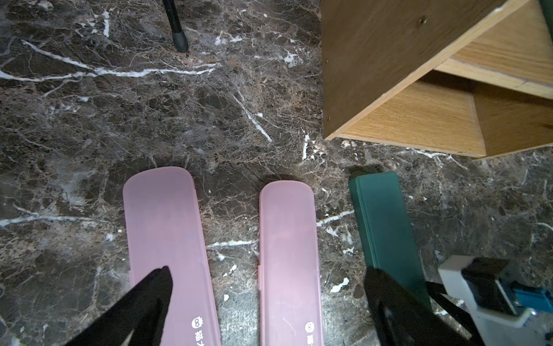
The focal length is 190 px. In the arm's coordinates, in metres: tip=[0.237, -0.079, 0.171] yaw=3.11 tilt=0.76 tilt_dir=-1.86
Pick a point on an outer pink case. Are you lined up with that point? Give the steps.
Outer pink case: pixel (164, 227)
Spot straight below the gripper: (241, 243)
Error right in the image ≈ -0.088 m
Error up in the image ≈ 0.019 m
Image right, in the arm's axes = (cos(yaw), sin(yaw)) = (cos(3.11), sin(3.11)) = (-1.000, 0.032)
Image up, in the arm's axes = (-sin(yaw), cos(yaw)) = (-0.032, -1.000)
Move = error right × image right + error up × image up = -0.088 × (-1.000, 0.032) + 0.019 × (-0.032, -1.000) = (0.087, -0.022) m
New position = tip + move = (0.237, -0.079) + (0.087, -0.022) = (0.324, -0.101) m
Distance to move = √(0.087² + (-0.022)²) = 0.090 m
Lined up (within 0.02 m)? 0.090 ≥ 0.02, so no
